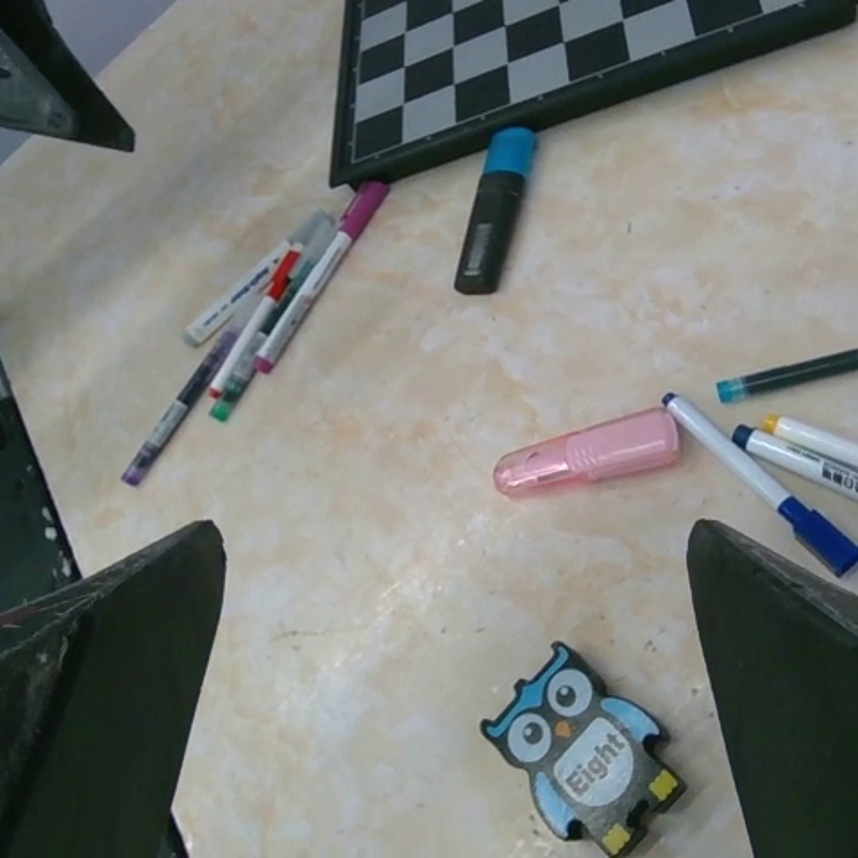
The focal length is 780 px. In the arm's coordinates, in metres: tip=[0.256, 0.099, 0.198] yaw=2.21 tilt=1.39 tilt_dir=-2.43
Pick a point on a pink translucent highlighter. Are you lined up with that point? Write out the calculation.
Pink translucent highlighter: at (630, 445)
Going straight down, the gripper lands at: (630, 698)
Offset right in the image ≈ 0.010 m
Offset up in the image ≈ 0.106 m
Image right, in the arm's axes = (cos(yaw), sin(yaw)) = (cos(2.21), sin(2.21)) = (-0.597, 0.803)
Image up, in the arm's axes = (-sin(yaw), cos(yaw)) = (-0.803, -0.597)
Move = offset right * image right + offset up * image up = 0.010 * (-0.597, 0.803) + 0.106 * (-0.803, -0.597) = (-0.091, -0.055) m
Goal = tip + move = (0.256, 0.099) + (-0.091, -0.055) = (0.165, 0.044) m
Distance to move = sqrt((-0.091)^2 + (-0.055)^2) = 0.106 m
Lined up (within 0.02 m)? 0.106 >= 0.02, so no
